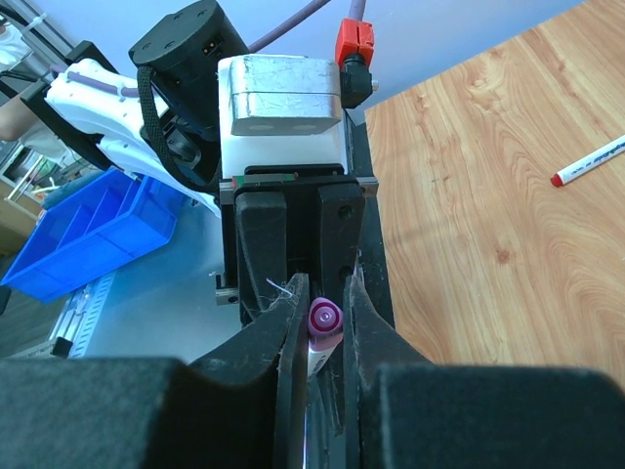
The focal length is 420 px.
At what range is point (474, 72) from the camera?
0.56 m

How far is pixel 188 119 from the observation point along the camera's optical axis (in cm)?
24.9

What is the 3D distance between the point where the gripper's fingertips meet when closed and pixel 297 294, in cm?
2.9

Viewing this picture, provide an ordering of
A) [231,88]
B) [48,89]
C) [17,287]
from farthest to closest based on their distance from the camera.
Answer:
1. [17,287]
2. [48,89]
3. [231,88]

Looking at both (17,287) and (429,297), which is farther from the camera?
(17,287)

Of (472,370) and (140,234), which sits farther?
(140,234)

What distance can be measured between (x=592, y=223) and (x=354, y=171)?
31.7 centimetres

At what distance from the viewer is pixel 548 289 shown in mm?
337

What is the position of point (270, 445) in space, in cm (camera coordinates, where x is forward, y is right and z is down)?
(6.8, -0.6, 3.4)

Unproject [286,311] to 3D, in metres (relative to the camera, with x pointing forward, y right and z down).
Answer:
(0.108, -0.006, 0.020)

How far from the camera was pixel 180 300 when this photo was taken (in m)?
0.61

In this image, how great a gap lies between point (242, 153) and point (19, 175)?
4.17m

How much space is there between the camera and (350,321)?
101 mm

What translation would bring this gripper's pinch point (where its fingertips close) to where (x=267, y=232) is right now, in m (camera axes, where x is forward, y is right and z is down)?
(0.043, -0.026, -0.020)

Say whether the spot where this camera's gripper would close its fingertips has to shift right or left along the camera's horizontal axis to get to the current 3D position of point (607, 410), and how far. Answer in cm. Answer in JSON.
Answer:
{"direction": "right", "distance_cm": 1.6}

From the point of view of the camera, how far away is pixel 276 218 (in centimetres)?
19.1

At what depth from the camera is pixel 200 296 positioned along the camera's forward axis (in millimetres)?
592

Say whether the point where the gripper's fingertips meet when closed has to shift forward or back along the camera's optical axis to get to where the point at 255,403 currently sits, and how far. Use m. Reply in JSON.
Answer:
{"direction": "back", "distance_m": 0.094}

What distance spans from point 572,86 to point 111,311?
725 mm

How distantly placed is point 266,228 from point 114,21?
1.831 feet

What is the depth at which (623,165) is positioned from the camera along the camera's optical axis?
363mm

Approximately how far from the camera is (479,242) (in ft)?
1.31

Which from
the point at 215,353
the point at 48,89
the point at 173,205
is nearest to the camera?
the point at 215,353

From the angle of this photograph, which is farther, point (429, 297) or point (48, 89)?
point (48, 89)

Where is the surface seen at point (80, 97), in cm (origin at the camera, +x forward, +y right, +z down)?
(39.6, -20.9, -12.5)

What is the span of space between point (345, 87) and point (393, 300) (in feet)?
0.94

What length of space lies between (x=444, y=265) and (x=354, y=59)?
27.9 centimetres
